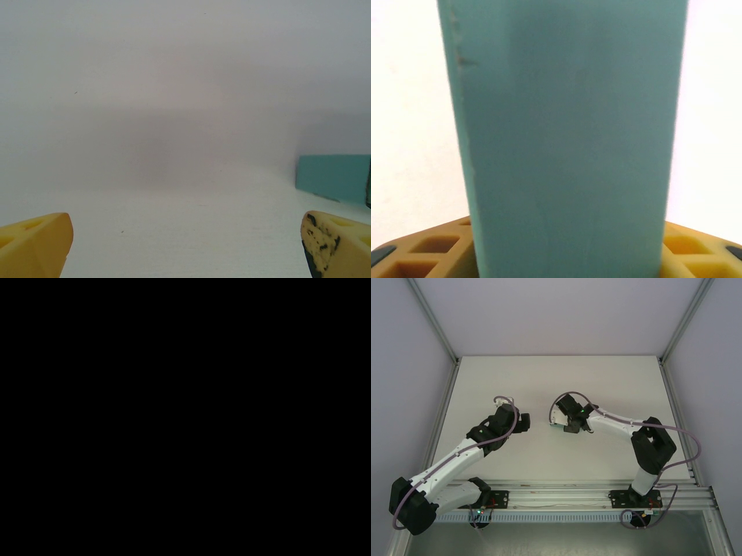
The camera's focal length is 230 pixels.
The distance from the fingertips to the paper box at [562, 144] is 59 millimeters.
